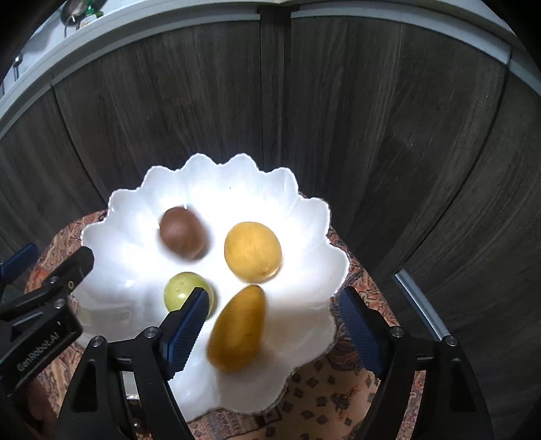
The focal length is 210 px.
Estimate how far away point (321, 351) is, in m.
0.12
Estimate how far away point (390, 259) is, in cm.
28.7
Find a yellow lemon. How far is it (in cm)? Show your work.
Position in the image: (253, 252)
Edges: (224, 253), (282, 253)
Span in the image = 282 - 224 = 58 px
Actual span ~ 5.3 cm
Distance from the camera = focal length * actual span / span in the image = 210 * 5.3 / 58 = 19.2 cm
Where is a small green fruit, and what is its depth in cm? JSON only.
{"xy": [180, 290], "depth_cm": 16.0}
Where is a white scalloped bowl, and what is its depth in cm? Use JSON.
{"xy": [236, 176], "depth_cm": 24.9}
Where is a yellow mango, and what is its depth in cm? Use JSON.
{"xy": [238, 328], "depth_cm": 14.0}
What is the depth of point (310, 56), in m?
0.24
